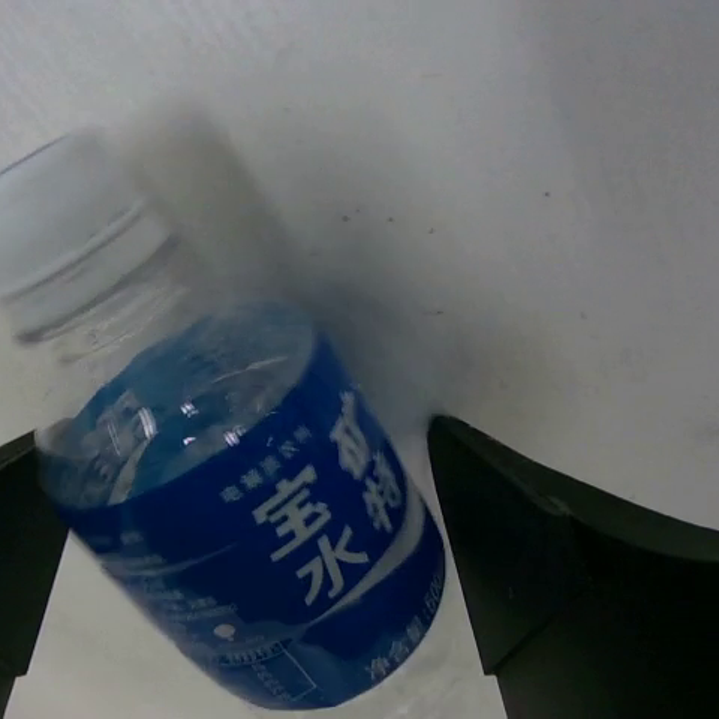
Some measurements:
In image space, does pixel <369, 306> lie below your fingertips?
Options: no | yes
no

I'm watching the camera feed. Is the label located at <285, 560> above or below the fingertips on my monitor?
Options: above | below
below

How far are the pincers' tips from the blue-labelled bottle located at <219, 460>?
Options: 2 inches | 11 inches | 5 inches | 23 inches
2 inches

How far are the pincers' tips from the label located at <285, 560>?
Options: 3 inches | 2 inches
2 inches

